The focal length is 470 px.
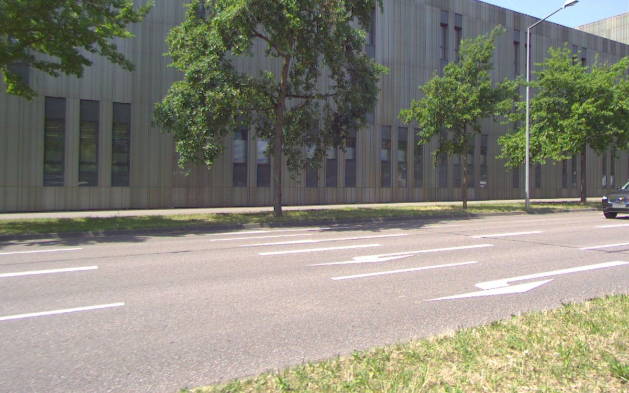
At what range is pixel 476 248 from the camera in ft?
31.3

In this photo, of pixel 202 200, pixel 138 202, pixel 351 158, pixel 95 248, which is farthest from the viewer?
pixel 351 158

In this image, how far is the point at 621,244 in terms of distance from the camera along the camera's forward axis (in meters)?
9.85

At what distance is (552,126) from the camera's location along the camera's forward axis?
27.0 meters

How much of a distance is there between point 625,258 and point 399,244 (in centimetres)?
412

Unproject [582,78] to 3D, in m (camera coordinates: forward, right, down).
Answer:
(25.44, 14.97, -6.34)

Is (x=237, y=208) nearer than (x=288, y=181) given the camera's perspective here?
Yes

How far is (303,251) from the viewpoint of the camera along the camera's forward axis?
942 centimetres

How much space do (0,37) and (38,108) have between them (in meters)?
6.25

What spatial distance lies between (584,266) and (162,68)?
20029 mm

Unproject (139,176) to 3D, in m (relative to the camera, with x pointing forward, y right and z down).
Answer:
(21.99, -8.05, -0.90)

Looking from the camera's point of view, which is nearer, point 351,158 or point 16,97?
point 16,97

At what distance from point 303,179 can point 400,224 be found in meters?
11.7

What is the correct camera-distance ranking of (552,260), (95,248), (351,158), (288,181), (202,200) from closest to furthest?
(552,260) < (95,248) < (202,200) < (288,181) < (351,158)

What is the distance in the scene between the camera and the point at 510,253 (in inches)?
341

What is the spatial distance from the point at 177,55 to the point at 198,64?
3492 millimetres

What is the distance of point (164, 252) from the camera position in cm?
936

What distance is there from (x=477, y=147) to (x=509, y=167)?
12.5ft

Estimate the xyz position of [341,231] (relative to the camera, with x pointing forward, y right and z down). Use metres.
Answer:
(13.20, 0.76, 0.92)

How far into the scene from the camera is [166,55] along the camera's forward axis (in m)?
22.3

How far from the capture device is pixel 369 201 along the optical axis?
24.0 metres

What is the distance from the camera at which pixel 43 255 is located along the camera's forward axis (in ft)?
29.6
